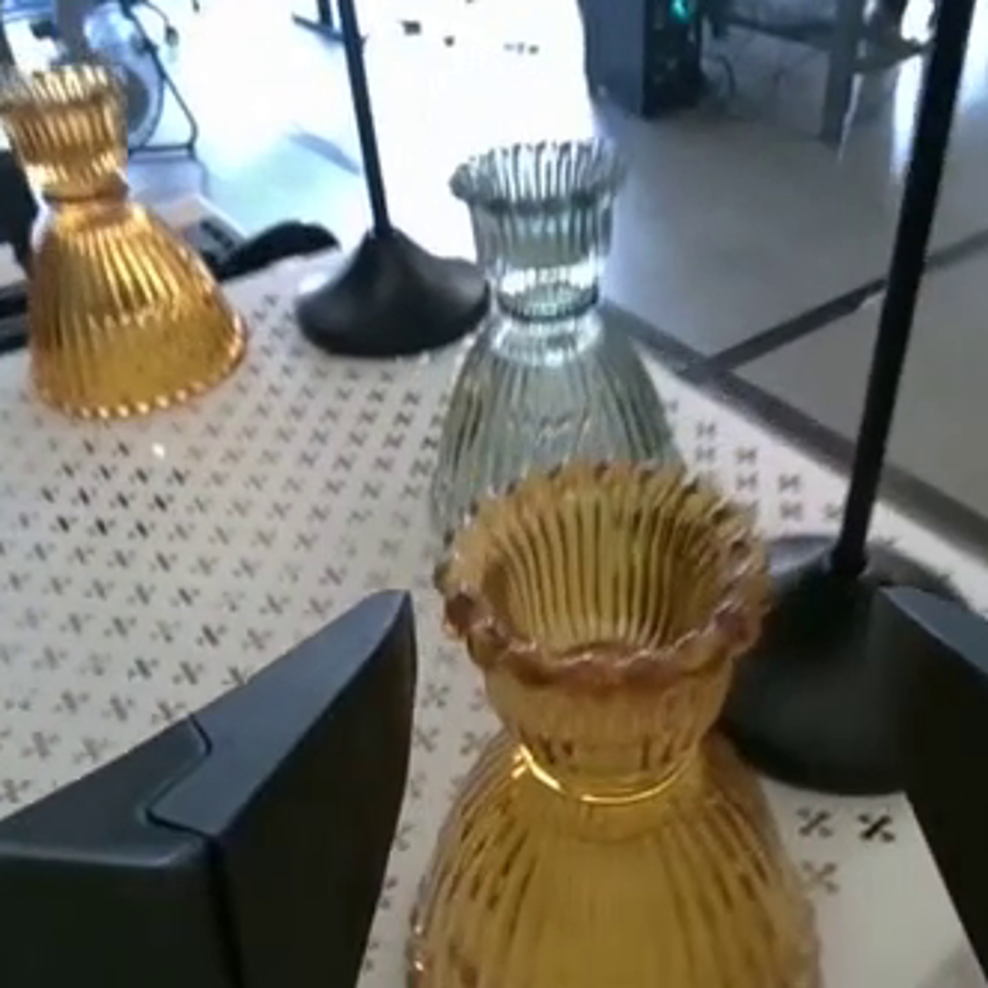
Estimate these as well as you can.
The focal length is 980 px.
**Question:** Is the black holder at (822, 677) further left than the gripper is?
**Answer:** Nope.

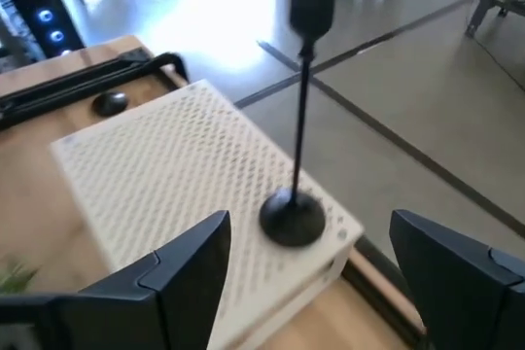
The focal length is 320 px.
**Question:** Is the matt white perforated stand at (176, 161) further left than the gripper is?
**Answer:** Yep.

